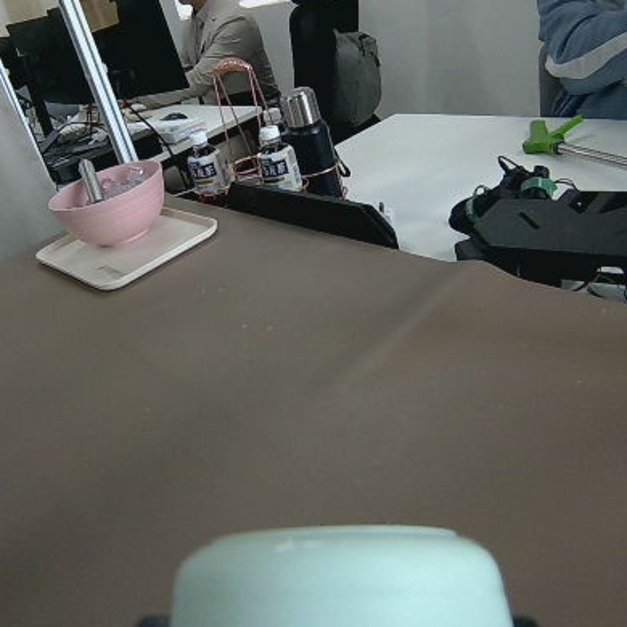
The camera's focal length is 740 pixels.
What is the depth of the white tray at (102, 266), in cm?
122.9
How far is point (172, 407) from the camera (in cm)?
76.8
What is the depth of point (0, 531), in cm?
66.9
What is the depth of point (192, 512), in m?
0.62
